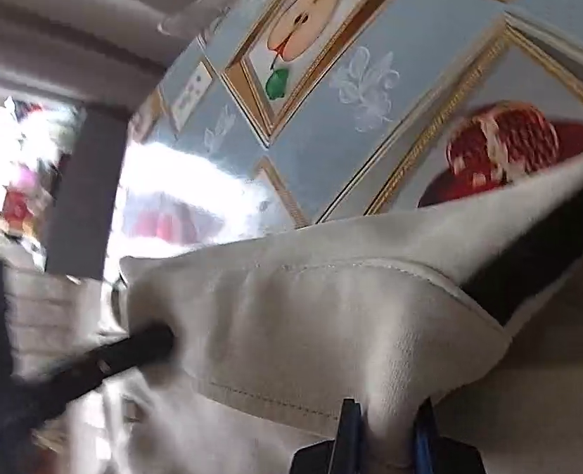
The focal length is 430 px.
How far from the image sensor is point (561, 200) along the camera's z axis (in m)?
0.097

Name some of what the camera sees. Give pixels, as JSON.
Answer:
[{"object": "black band", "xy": [562, 235]}]

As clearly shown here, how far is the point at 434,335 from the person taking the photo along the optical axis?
10.4 centimetres

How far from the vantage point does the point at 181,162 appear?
0.361m

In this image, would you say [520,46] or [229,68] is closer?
[520,46]

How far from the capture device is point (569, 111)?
0.131 metres

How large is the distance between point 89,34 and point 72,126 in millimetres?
414

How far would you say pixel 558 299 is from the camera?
10.8 cm

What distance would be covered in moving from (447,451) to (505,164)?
110 mm

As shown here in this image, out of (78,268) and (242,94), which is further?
(78,268)

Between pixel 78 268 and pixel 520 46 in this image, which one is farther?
pixel 78 268

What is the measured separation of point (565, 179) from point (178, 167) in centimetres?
31.6

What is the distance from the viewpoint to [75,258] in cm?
139.4

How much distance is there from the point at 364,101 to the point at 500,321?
0.474 ft

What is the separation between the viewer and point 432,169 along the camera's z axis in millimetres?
171

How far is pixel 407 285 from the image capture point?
11.1cm

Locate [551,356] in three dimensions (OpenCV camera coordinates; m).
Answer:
(0.074, 0.033, 0.105)

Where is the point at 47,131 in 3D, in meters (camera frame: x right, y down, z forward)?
(-0.876, -0.399, 1.335)
